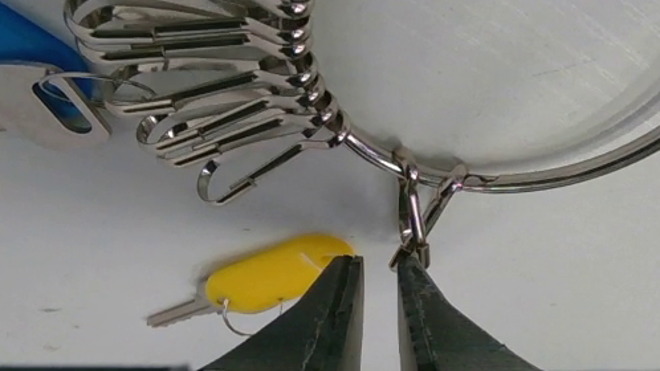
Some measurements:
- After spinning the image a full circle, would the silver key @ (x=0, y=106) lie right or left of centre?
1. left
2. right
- 1.
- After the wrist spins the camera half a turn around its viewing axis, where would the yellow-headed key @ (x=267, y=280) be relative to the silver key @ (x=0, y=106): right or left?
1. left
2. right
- 1.
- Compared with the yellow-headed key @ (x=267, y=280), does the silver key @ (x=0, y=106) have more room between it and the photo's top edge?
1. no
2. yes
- 1.
